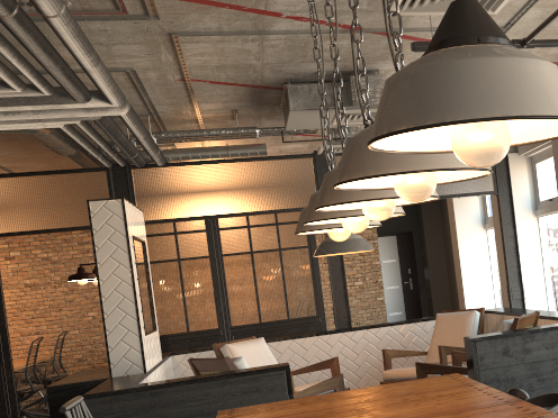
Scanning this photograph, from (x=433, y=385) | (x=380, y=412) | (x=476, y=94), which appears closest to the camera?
(x=476, y=94)

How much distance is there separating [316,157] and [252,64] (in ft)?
9.39

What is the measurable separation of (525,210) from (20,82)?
664 cm

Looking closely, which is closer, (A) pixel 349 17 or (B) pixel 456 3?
(B) pixel 456 3

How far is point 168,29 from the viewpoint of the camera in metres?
6.92

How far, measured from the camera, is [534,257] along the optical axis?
11.6 meters

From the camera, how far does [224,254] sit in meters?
11.7

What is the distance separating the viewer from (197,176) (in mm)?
10748

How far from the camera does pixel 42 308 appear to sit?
1532 centimetres

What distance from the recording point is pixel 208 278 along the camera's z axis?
11715 mm

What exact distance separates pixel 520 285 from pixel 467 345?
14.3ft

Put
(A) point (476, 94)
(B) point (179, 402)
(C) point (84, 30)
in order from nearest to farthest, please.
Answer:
(A) point (476, 94) → (B) point (179, 402) → (C) point (84, 30)

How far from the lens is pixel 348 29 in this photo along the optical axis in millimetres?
7037

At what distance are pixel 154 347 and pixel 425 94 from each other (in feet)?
23.6

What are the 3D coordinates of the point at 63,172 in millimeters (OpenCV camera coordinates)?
(-1970, -332, 10682)

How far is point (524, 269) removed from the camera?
11538mm

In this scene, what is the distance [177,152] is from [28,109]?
4.18 metres

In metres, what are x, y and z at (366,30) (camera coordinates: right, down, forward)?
(0.60, -1.28, 7.04)

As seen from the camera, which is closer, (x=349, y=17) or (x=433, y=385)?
(x=433, y=385)

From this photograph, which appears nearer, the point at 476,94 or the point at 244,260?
the point at 476,94

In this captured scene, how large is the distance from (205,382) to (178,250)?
5365 mm

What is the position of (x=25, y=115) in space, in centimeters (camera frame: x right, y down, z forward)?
(-163, -63, 762)

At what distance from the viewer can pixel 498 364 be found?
6470mm
